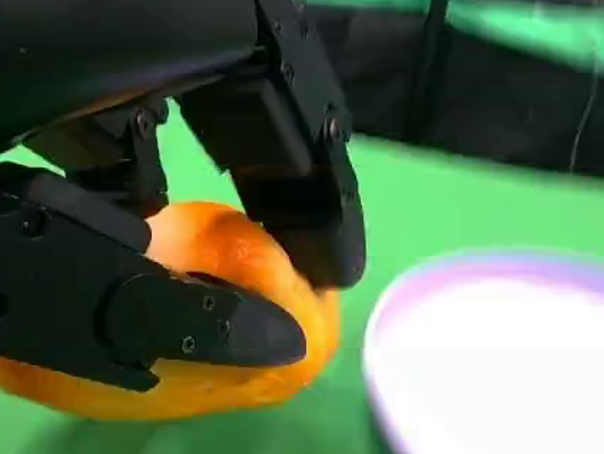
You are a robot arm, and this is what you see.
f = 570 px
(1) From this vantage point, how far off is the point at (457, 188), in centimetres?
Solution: 47.1 cm, roughly.
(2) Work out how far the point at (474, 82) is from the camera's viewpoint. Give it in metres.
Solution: Around 0.850 m.
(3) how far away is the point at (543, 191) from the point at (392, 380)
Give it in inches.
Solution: I get 12.7 in.
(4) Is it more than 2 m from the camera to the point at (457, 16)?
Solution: no
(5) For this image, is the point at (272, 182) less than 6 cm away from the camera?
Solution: no
